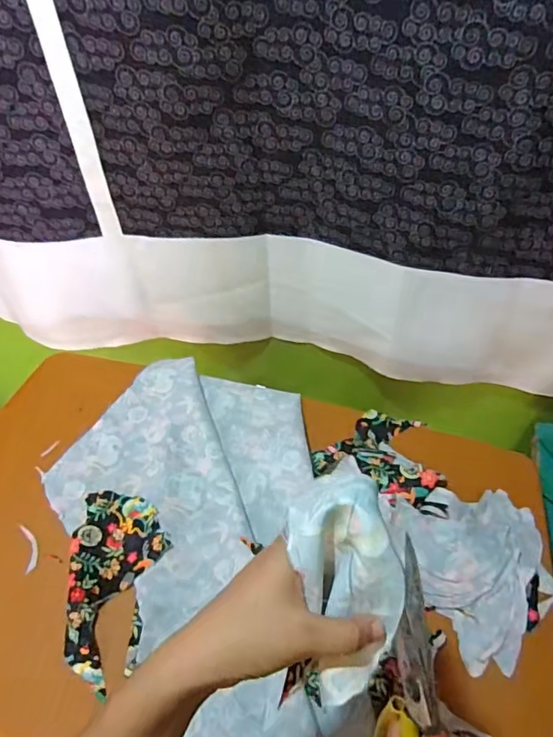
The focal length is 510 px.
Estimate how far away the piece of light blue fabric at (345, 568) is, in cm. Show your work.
Edges: (318, 477), (361, 694)
True span ≈ 13.2 cm
Span in the image = √((361 − 318)² + (694 − 477)²) = 221 px
Distance = focal length × true span ÷ span in the image = 510 × 13.2 ÷ 221 = 30.5 cm
